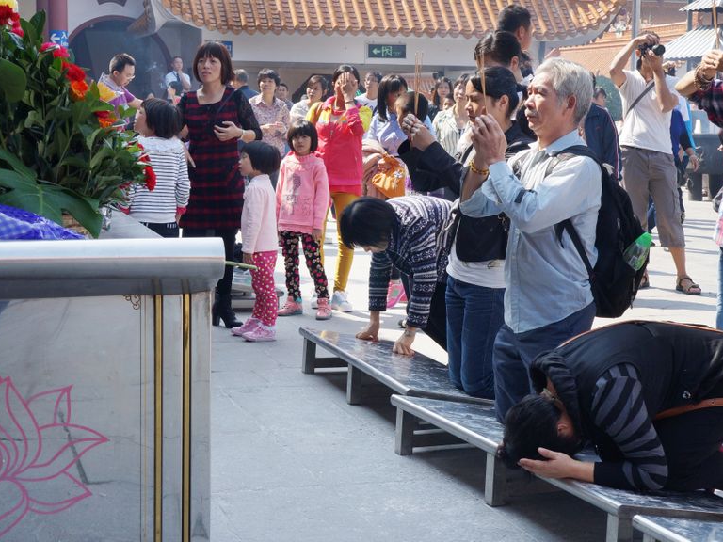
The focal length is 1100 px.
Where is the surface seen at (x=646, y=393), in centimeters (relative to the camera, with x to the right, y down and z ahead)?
(84, 36, 322)

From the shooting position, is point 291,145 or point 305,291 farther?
point 305,291

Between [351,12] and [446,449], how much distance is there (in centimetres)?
1540

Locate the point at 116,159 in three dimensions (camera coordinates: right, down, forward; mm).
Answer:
(-761, -346, 3420)

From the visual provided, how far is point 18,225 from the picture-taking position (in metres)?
2.38

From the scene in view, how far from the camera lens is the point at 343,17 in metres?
18.7

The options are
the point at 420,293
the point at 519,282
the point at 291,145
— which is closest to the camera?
the point at 519,282

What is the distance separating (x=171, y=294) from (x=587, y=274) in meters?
1.94

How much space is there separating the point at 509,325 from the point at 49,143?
1670 millimetres

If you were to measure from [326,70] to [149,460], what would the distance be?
58.2 ft

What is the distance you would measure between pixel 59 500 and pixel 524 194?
186cm

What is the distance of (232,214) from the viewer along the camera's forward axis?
6.71 m

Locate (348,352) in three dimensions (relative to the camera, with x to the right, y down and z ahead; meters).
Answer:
(-0.06, 0.38, 5.16)

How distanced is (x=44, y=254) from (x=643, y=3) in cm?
3116

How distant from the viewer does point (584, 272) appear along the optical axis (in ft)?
12.3

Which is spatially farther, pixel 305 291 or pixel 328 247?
pixel 328 247

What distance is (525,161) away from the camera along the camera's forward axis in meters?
3.95

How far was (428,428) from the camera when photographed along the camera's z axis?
189 inches

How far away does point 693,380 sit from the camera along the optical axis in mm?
3346

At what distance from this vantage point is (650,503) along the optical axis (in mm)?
3121

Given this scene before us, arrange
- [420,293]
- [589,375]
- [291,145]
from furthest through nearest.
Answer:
[291,145] → [420,293] → [589,375]

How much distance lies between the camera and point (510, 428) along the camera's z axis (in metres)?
3.36
